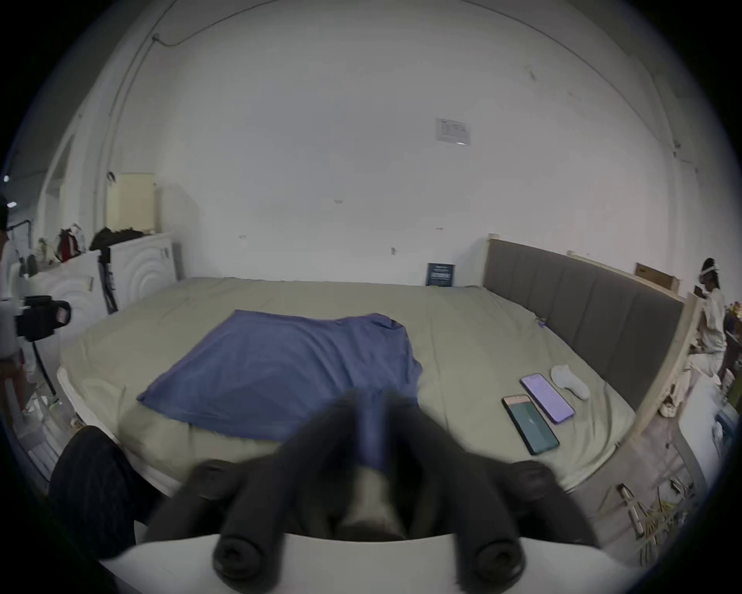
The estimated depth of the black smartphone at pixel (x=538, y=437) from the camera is 28.3 cm.
